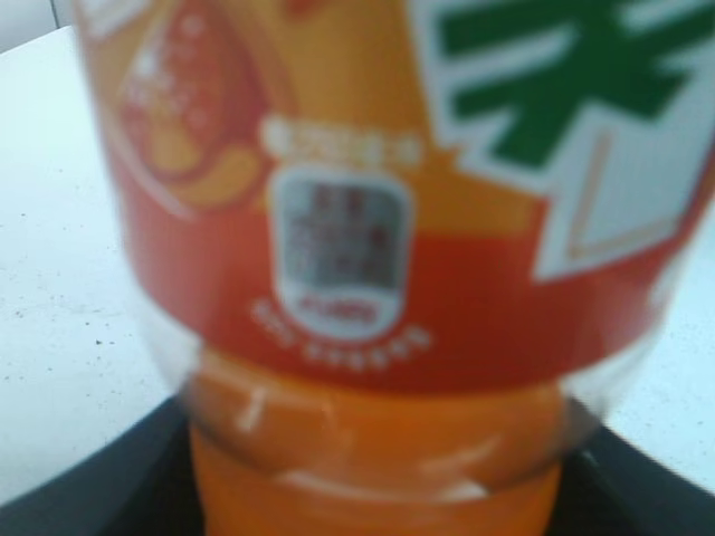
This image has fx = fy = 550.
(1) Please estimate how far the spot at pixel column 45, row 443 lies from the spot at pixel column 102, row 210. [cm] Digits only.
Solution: 13.2
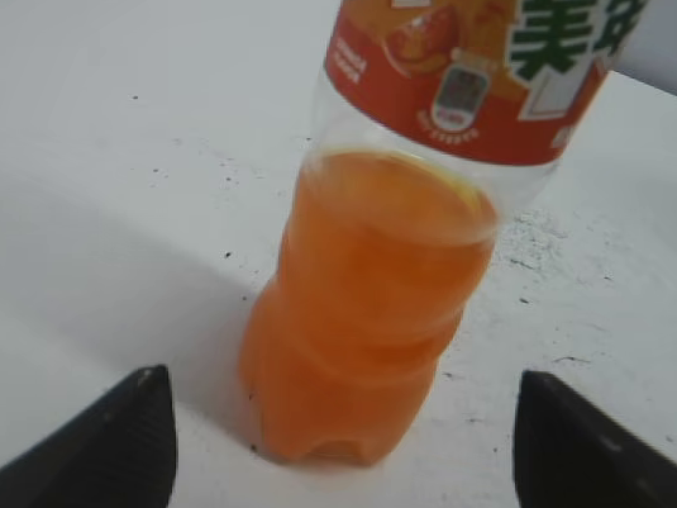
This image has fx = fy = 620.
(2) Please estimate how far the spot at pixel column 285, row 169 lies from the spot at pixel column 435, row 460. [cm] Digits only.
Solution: 16.8
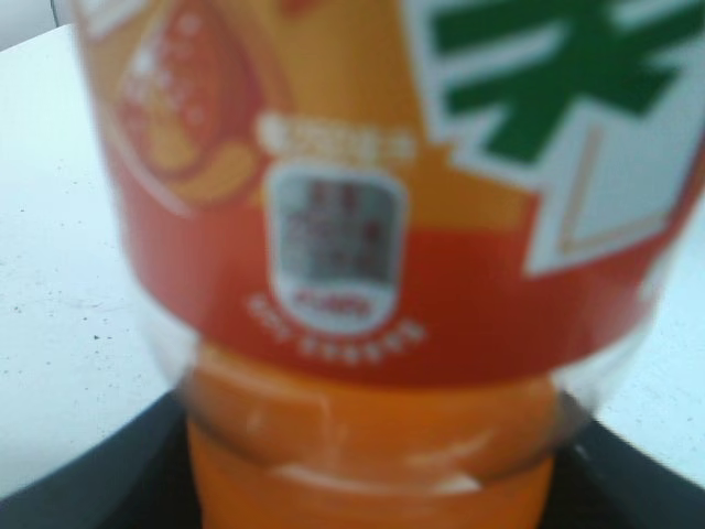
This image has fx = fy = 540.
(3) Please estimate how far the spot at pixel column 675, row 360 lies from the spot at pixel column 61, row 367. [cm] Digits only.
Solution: 21.9
